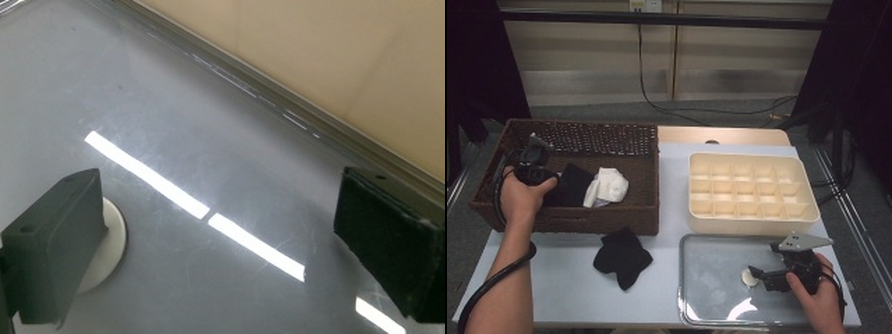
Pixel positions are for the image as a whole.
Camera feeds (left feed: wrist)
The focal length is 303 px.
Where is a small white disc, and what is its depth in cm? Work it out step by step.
Location: (110, 241)
Endpoints: (97, 285), (118, 209)
Span in pixels = sqrt((118 - 97)^2 + (285 - 209)^2) = 79 px
Actual span ≈ 2.6 cm
Depth = focal length * actual span / span in pixels = 303 * 2.6 / 79 = 10.0 cm
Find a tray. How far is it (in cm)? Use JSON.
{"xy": [38, 89], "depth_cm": 14.4}
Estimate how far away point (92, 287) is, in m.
0.098
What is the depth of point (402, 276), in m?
0.066
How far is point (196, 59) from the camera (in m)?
0.149
